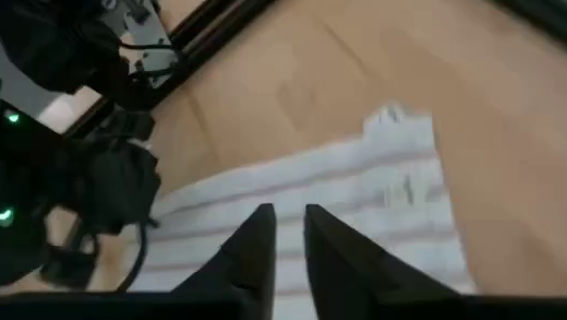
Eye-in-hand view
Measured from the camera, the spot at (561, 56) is 11.1 inches away.
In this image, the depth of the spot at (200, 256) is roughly 14.0 inches.
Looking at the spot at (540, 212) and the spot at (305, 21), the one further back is the spot at (305, 21).
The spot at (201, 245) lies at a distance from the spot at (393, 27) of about 11.4 inches.
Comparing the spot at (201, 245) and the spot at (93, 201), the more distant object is the spot at (201, 245).
